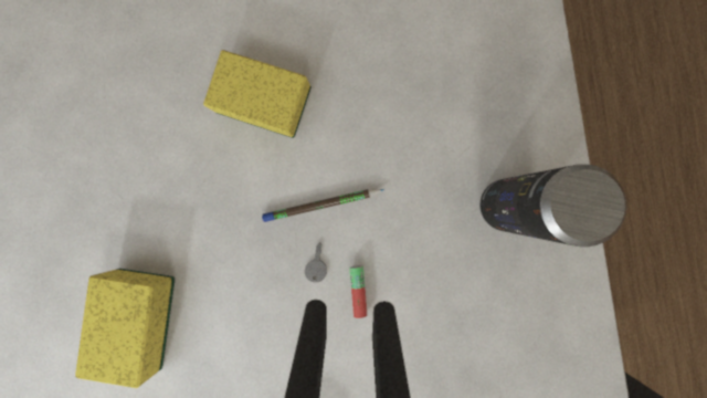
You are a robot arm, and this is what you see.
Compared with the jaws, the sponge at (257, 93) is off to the left.
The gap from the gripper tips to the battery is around 21.3 cm.
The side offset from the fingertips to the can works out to 12.9 cm right.
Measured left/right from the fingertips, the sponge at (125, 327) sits 21.6 cm left.
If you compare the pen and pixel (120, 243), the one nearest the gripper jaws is the pen.
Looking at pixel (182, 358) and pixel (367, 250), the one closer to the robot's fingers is pixel (367, 250).
